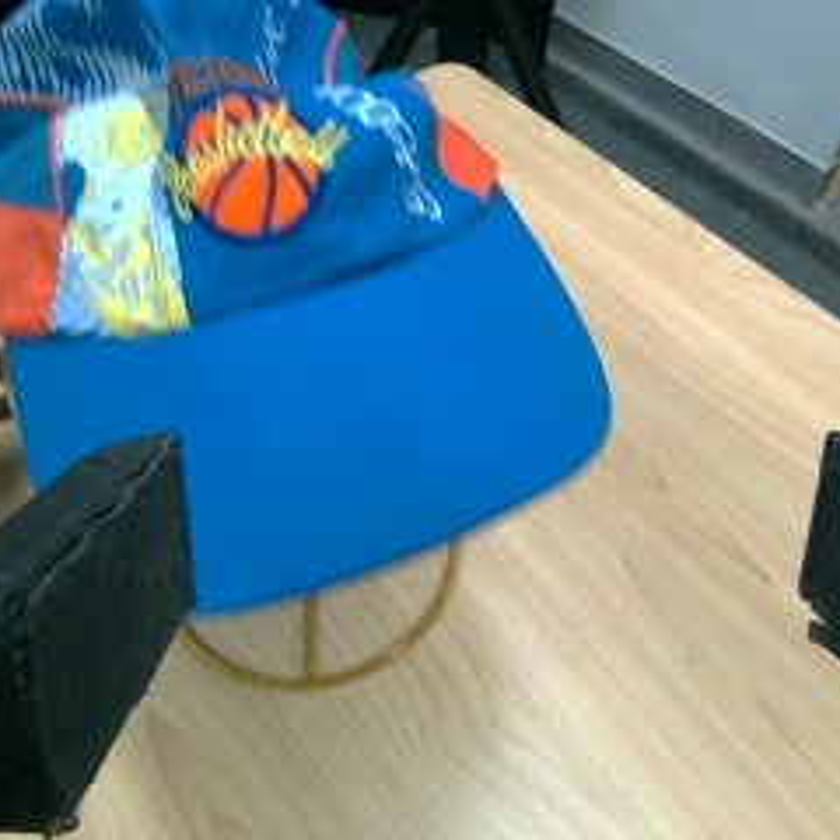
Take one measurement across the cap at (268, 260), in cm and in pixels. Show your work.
True span ~ 14.7 cm
Endpoints: (25, 444), (453, 122)
Span in the image = sqrt((453 - 25)**2 + (444 - 122)**2) = 536 px
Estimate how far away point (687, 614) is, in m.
0.380
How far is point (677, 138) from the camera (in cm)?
159.7
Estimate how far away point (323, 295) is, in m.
0.182
